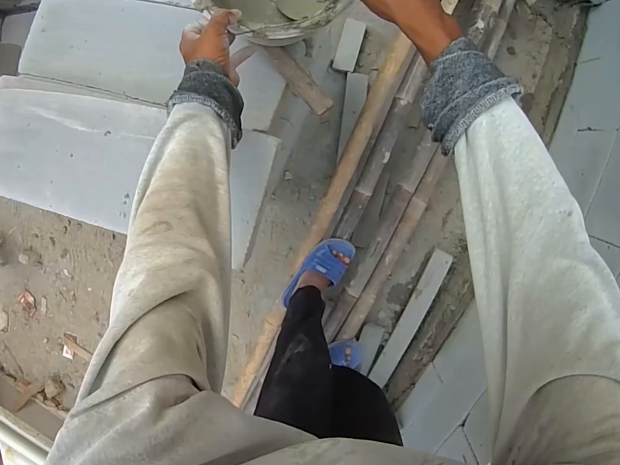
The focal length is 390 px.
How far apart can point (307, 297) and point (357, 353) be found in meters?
0.400

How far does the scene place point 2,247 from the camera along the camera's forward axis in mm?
1492

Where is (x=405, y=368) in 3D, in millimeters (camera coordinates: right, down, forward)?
(376, 503, 1405)

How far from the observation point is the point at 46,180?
1.792 feet

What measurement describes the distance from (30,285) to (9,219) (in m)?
0.363

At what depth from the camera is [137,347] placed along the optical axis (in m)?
0.249

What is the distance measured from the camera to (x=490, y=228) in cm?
29.0

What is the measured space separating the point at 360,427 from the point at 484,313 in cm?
47.6

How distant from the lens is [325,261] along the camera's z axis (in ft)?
4.000

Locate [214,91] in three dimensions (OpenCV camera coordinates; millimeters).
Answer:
(-98, -155, 396)

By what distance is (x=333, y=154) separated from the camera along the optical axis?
4.767 feet

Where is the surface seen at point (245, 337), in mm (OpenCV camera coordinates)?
(-268, 437, 1580)

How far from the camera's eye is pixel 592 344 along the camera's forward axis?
0.204 meters

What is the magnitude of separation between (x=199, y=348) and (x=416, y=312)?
48.75 inches

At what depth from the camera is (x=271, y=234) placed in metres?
1.490

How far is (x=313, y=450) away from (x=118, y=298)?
20.6 cm

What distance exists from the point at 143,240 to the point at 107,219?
0.298m

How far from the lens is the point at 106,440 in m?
0.182
